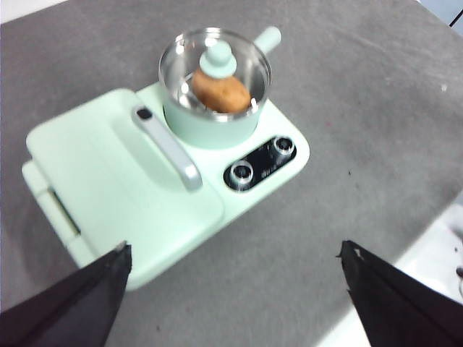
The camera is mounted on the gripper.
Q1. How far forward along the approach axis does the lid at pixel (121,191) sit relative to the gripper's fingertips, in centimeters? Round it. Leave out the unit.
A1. 28

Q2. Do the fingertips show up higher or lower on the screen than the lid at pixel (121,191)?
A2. lower

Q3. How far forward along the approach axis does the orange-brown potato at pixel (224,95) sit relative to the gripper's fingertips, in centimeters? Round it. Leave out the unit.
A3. 36

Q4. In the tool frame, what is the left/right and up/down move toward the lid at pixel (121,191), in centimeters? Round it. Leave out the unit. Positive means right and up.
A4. (-15, -10)

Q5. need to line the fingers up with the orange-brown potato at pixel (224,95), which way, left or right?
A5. left

